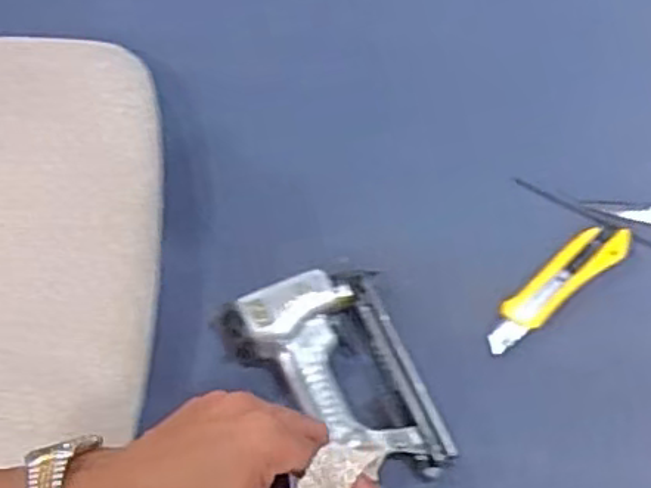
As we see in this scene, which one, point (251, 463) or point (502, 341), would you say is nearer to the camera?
point (251, 463)

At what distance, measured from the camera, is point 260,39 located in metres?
0.951

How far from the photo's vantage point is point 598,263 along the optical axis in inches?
30.04

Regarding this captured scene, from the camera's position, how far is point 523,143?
883mm

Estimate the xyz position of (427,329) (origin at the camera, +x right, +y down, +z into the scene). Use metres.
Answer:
(0.090, 0.076, 0.744)

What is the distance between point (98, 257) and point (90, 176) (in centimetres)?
7.9

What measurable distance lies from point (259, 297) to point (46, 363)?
176 mm

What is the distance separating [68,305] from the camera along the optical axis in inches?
26.33

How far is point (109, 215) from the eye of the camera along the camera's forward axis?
2.340 feet

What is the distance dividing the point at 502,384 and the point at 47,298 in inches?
15.05

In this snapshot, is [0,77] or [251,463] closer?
[251,463]

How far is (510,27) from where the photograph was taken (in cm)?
93.6

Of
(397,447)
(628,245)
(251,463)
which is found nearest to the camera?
(251,463)

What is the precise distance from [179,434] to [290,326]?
28.4 centimetres

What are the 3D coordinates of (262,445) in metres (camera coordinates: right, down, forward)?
(-0.031, 0.099, 0.412)

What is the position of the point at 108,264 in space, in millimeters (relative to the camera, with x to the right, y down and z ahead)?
(-177, 17, 692)

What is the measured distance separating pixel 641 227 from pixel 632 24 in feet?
0.824

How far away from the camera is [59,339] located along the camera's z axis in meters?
0.661

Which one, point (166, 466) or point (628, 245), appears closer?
point (166, 466)

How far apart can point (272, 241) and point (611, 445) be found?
0.339m

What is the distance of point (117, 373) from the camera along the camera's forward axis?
2.191ft

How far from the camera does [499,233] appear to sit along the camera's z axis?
2.647ft

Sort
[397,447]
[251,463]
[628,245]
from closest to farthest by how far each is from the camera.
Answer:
[251,463]
[397,447]
[628,245]
